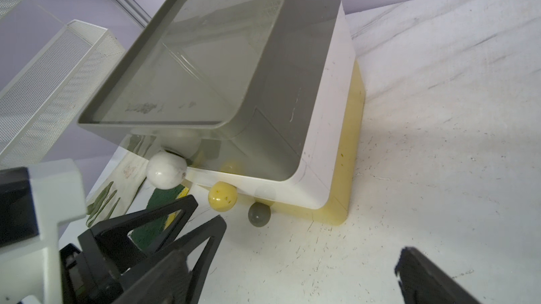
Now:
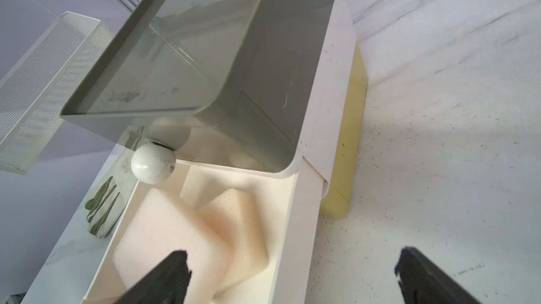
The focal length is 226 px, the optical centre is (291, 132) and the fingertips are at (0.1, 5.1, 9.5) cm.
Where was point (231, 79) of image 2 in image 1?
[248, 99]
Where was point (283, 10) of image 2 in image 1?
[291, 34]
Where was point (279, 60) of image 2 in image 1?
[287, 79]
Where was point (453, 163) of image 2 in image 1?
[444, 174]
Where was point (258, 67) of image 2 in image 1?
[270, 86]
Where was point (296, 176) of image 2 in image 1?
[300, 185]
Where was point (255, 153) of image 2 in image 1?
[264, 163]
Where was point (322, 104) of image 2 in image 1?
[323, 117]
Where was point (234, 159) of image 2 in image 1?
[243, 168]
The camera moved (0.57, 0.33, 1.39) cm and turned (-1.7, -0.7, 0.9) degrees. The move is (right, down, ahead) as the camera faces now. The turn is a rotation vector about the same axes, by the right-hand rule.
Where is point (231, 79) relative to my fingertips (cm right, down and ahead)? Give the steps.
Same point in image 1: (248, 99)
Lens distortion: small
With the camera's turn undone = (248, 99) rotated by (1.7, 0.7, -0.9) degrees = (250, 93)
Parallax in x = 250 - 231 = 19 px
Pixels from centre = 250 - 291 = -41 px
Depth = (focal length * move right - pixels from centre * move ahead) / parallax = (226 * 0.57 - (-41) * 1.39) / 19 = (128.82 - (-56.99)) / 19 = 185.81 / 19 = 9.8 cm
Right of the camera: about -2.6 cm
Down from the camera: about -2.1 cm
Offset = (right, down, depth) - fingertips = (-2.6, -2.1, 9.8) - (0.1, 5.1, 9.5) = (-2.7, -7.2, 0.3) cm
Would closing now pinch that exact spot? no
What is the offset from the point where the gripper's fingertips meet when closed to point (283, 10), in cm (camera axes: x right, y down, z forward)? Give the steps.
Same point in image 1: (291, 34)
Lens distortion: small
With the camera's turn undone = (291, 34) rotated by (1.7, 0.7, -0.9) degrees = (292, 26)
Parallax in y = 26 - 10 = 16 px
Pixels from centre = 26 - 132 = -106 px
Depth = (focal length * move down - pixels from centre * move ahead) / parallax = (226 * 0.33 - (-106) * 1.39) / 16 = (74.58 - (-147.34)) / 16 = 221.92 / 16 = 13.9 cm
Right of the camera: about -0.5 cm
Down from the camera: about -7.0 cm
Offset = (right, down, depth) - fingertips = (-0.5, -7.0, 13.9) - (0.1, 5.1, 9.5) = (-0.6, -12.1, 4.4) cm
Would closing now pinch that exact spot? no
